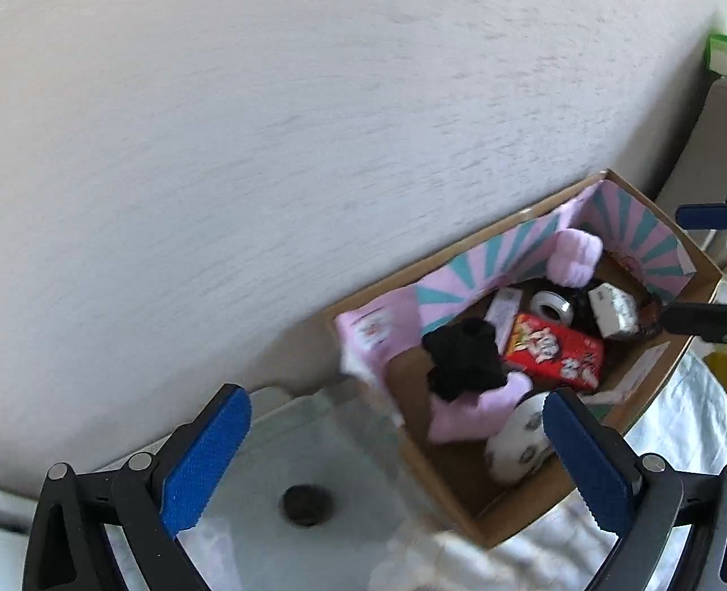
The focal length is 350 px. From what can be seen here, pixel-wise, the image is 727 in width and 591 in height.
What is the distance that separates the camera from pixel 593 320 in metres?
0.270

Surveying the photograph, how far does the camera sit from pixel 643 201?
0.247 m

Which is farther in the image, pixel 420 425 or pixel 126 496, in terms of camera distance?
pixel 420 425

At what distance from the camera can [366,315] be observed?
0.240 meters

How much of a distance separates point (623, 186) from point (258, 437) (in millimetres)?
421

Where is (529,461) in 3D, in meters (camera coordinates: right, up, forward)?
(0.119, -0.121, 0.211)

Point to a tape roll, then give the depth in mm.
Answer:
(554, 307), 279 mm

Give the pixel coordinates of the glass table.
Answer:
[263,565]

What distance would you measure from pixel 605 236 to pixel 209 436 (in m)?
0.400

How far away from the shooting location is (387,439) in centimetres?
29.6

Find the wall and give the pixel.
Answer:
[284, 141]

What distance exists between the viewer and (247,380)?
0.782 ft

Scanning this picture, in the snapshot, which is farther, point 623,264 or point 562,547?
point 623,264

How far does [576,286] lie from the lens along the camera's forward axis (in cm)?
27.9

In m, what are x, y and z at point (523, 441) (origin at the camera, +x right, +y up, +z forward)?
(0.112, -0.104, 0.213)

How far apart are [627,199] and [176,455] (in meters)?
0.386

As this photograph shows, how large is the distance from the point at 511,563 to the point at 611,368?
20.5 centimetres

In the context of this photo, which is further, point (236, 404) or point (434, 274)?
point (434, 274)

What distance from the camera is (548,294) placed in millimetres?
285

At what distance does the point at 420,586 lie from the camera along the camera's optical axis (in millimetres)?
213
